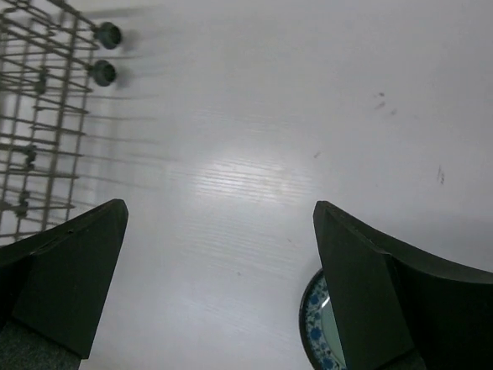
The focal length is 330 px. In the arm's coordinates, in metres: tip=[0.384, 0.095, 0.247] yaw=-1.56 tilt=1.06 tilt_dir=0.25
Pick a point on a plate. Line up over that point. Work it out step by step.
Plate: pixel (320, 338)
Going straight down, the gripper lands at: (310, 211)
Offset right in the picture: about 0.007 m
Offset up in the picture: about -0.127 m
Picture right, in the arm's axes = (cos(yaw), sin(yaw)) = (cos(-1.56), sin(-1.56)) = (0.011, -1.000)
Picture up, in the arm's axes = (-sin(yaw), cos(yaw)) = (1.000, 0.011)
Move = offset right * picture right + offset up * picture up = 0.007 * (0.011, -1.000) + (-0.127) * (1.000, 0.011) = (-0.127, -0.008) m
Goal = tip + move = (0.384, 0.095) + (-0.127, -0.008) = (0.257, 0.087) m
Length of the move = sqrt((-0.127)^2 + (-0.008)^2) = 0.127 m
Lined up before the move (within 0.02 m)? 0.127 >= 0.02, so no
